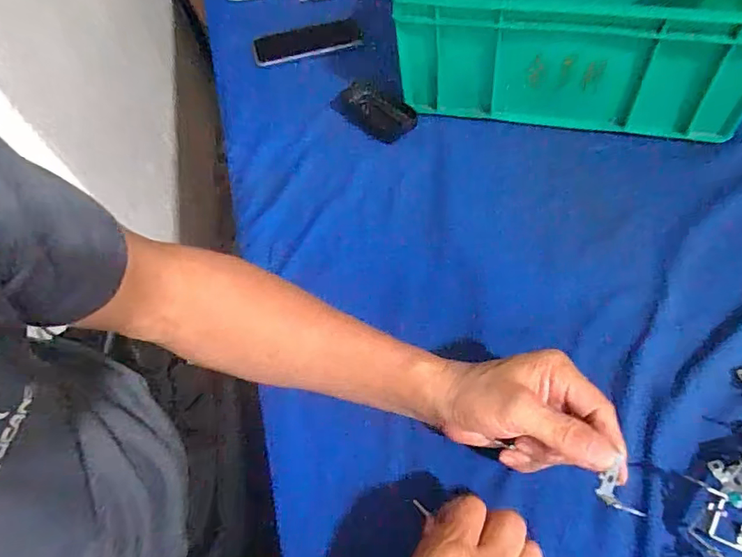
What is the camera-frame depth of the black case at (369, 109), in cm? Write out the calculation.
Edge pixels: (342, 90), (406, 134)
True size across the view ≈ 10.2 cm
Apparent size = √((406 − 342)² + (134 − 90)²) = 78 px
Focal length ≈ 470 px
Distance from the camera = focal length × true size / apparent size = 470 × 10.2 / 78 = 61.5 cm
